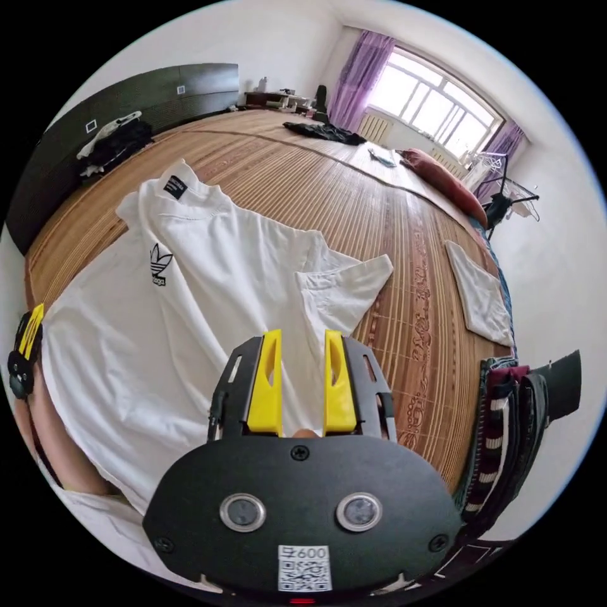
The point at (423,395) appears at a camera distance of 10.6 inches.
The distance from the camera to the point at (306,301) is 12.5 inches.
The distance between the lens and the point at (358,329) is 12.2 inches.
